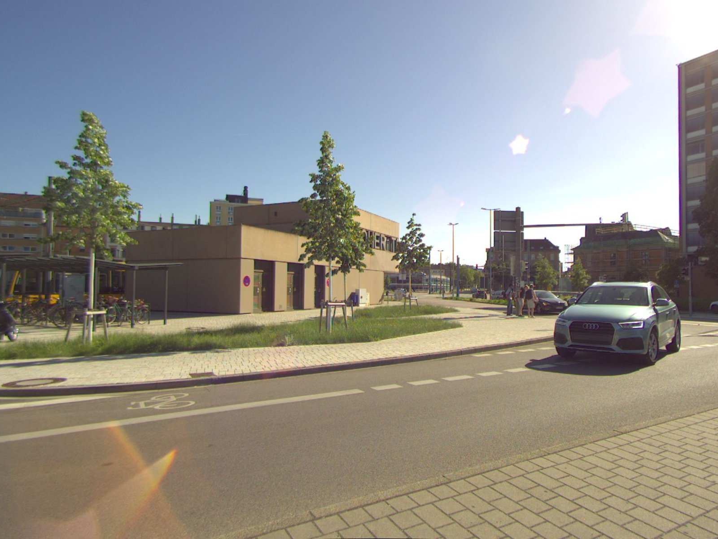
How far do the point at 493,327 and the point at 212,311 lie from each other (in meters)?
14.5

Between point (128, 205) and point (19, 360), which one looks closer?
point (19, 360)

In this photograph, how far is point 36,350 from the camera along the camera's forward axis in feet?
34.1

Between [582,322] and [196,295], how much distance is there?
2091cm

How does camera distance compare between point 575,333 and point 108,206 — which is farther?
point 108,206

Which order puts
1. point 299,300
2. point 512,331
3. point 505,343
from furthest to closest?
point 299,300 → point 512,331 → point 505,343

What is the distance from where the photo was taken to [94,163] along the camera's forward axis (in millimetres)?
11967

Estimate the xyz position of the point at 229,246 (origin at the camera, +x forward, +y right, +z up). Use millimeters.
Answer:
(23793, -6827, 1165)

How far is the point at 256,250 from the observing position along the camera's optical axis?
24.7 meters

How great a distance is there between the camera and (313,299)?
100 feet

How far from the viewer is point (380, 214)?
130 feet

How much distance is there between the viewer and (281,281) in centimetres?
2676

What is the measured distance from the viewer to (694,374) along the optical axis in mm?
6969

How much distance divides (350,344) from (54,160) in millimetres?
8440

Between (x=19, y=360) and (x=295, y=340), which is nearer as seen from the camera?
(x=19, y=360)

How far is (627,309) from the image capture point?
8.46 metres

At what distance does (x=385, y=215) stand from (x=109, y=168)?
29.7 m

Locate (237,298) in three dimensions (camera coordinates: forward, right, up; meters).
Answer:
(23.49, -6.36, -1.47)

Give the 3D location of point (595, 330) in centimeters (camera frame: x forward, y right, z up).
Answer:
(863, 475, -118)

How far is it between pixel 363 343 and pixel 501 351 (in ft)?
10.9

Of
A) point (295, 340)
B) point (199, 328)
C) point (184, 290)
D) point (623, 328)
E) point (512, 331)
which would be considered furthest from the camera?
point (184, 290)

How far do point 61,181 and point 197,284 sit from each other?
44.7 feet

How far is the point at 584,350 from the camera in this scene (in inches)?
373
